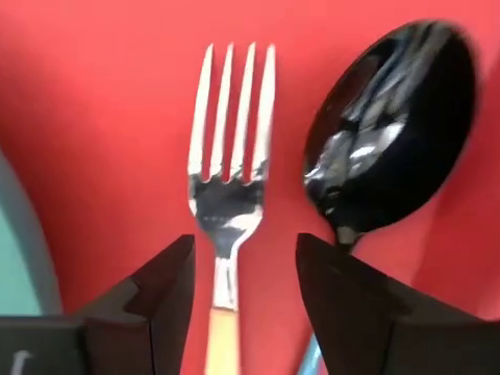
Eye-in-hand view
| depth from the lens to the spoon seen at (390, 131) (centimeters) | 8.2 |
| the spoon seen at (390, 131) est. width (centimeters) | 3.7 |
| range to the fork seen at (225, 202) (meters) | 0.115 |
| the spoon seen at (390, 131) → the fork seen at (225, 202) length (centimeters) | 5.4 |
